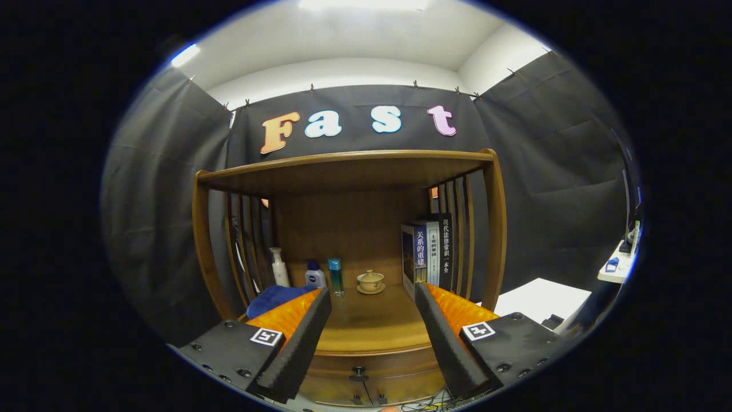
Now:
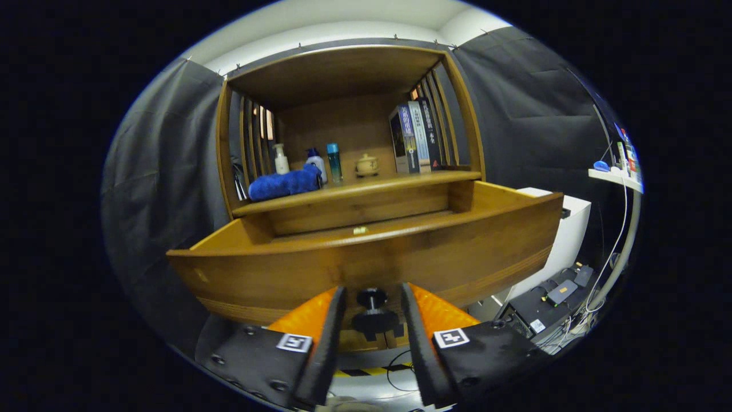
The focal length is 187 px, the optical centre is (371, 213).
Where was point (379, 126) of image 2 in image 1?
[389, 231]
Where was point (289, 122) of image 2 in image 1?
[287, 214]
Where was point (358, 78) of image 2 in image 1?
[370, 180]
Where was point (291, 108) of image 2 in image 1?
[291, 197]
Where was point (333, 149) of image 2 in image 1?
[335, 266]
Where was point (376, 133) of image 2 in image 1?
[386, 238]
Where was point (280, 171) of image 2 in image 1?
[278, 279]
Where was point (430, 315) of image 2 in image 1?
on the gripper
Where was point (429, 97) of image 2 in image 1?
[452, 209]
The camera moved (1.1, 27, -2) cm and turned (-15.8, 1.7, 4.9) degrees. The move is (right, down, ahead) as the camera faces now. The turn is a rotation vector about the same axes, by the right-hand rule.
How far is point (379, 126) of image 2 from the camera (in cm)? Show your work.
Match in image 1: (389, 231)
Lens distortion: too large to triangulate
Estimated depth ~ 63.3 cm
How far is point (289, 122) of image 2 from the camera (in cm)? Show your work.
Match in image 1: (287, 214)
Lens distortion: too large to triangulate
Estimated depth ~ 59.0 cm
